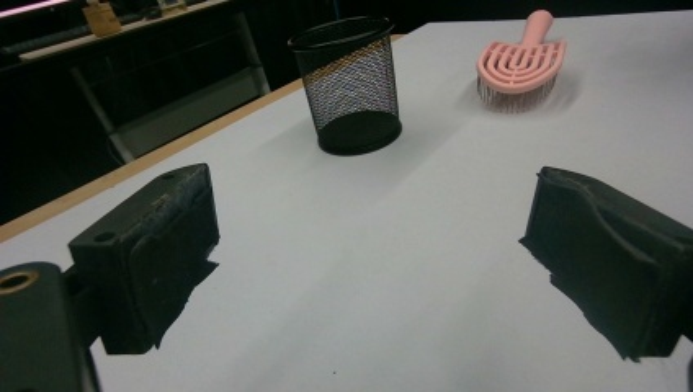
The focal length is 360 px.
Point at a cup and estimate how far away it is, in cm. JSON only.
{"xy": [342, 49], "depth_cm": 26.9}
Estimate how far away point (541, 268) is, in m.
0.19
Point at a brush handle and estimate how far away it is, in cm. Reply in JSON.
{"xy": [540, 20], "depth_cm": 43.1}
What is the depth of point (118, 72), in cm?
145.1
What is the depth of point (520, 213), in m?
0.22
